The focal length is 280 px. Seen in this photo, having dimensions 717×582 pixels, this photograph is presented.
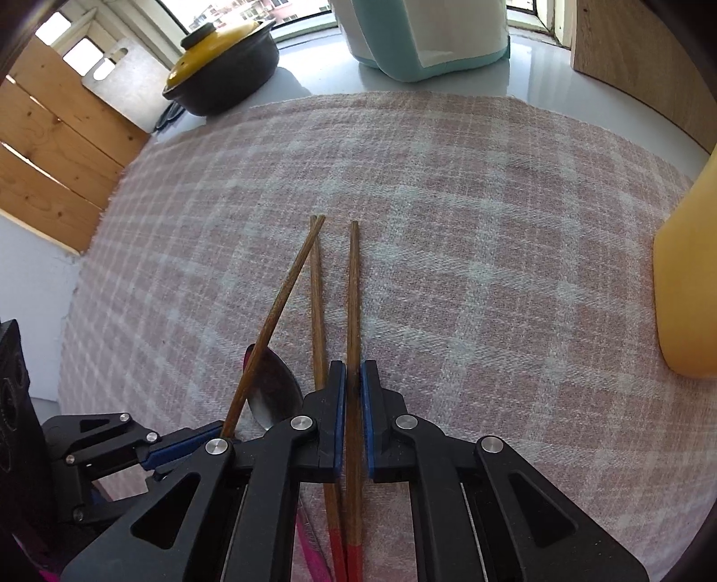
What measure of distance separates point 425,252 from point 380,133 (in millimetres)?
99

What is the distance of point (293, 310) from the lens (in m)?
0.15

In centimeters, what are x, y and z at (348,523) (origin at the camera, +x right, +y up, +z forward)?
(-0.3, -11.4, 10.5)

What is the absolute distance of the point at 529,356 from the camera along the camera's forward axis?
105 millimetres

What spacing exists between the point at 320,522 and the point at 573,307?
17.0 cm

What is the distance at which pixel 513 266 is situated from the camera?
0.12 meters

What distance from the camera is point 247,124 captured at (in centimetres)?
22.6

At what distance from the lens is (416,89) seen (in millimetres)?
173

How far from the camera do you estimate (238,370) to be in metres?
0.15

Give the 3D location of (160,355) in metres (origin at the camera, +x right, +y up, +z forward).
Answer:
(-0.153, -0.046, 0.176)

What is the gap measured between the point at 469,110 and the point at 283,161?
0.474 feet

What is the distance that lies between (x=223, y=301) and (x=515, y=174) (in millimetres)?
198

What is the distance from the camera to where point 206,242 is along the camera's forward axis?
0.19 meters

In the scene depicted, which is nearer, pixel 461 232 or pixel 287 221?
pixel 461 232

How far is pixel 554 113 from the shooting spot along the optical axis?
0.13 metres

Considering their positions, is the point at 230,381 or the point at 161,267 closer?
the point at 230,381

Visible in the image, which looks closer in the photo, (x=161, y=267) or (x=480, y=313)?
(x=480, y=313)
